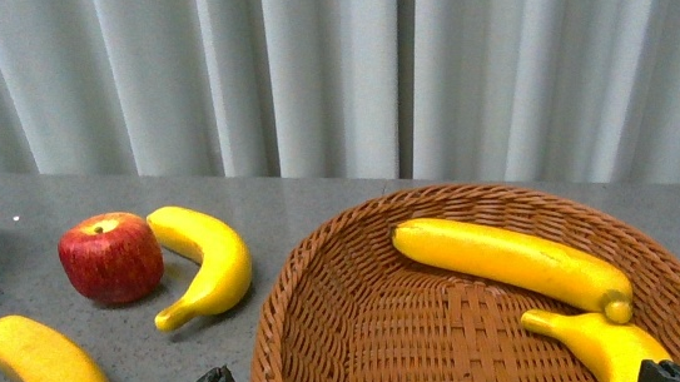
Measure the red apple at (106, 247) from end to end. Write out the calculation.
Real span ~ 6.8 cm
Endpoints: (92, 219), (133, 299)
Span in pixels = sqrt((133 - 92)**2 + (299 - 219)**2) = 90 px
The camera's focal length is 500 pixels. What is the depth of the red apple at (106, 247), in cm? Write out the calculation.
Distance from the camera = focal length * real span / span in pixels = 500 * 6.8 / 90 = 37.8 cm
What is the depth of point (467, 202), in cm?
41.5
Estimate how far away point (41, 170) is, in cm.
66.6
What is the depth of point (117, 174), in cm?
69.4
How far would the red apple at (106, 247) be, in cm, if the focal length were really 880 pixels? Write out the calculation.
Distance from the camera = focal length * real span / span in pixels = 880 * 6.8 / 90 = 66.5 cm
